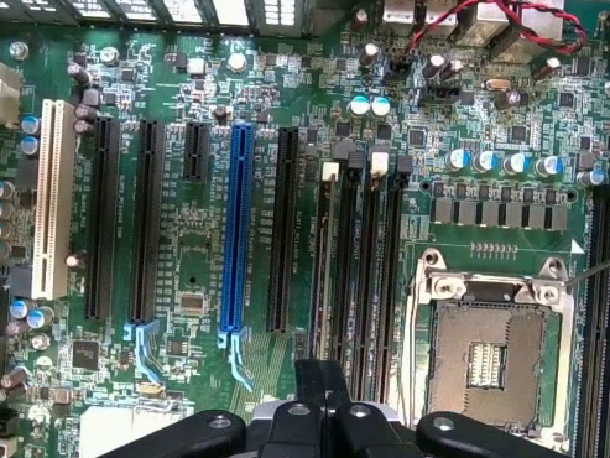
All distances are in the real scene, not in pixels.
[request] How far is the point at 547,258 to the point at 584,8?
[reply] 4.3 in.
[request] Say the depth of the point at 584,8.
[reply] 8.5 in.
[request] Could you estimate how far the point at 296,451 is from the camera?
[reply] 3.5 in.
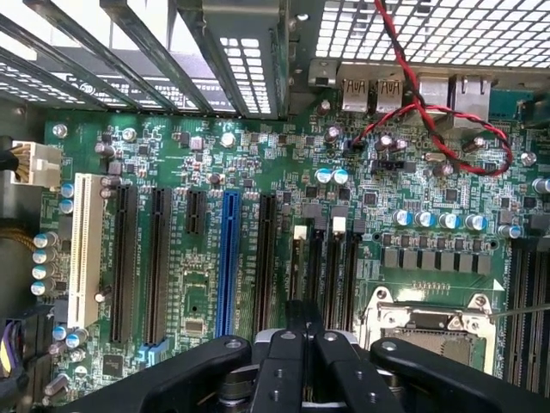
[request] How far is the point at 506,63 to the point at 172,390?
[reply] 7.2 in.
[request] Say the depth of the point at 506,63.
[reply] 5.9 in.
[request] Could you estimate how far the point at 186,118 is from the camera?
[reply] 7.7 in.
